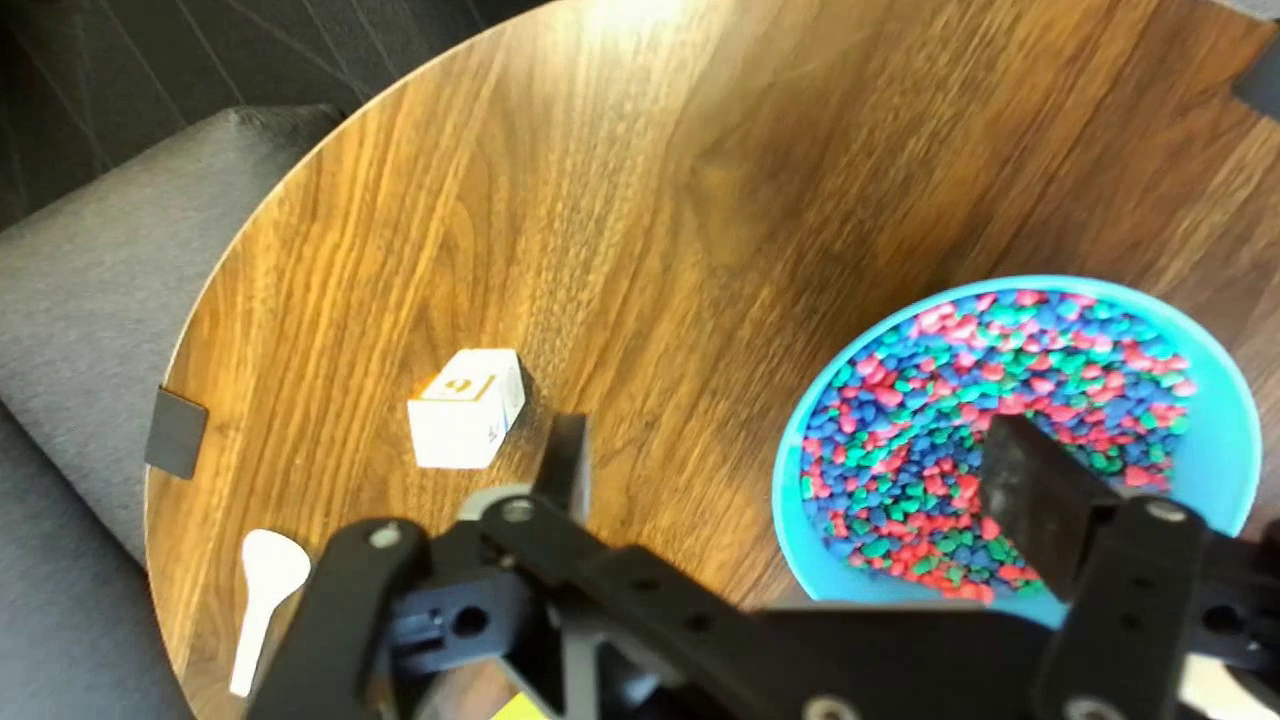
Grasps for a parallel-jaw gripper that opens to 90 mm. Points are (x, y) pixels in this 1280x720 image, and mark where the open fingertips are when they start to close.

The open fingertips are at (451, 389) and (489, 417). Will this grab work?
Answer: No

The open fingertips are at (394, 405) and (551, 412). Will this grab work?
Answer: Yes

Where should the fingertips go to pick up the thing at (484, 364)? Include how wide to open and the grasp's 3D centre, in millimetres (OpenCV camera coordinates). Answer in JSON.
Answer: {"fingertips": [[395, 401], [548, 405]], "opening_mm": 71, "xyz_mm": [-78, 18, 329]}

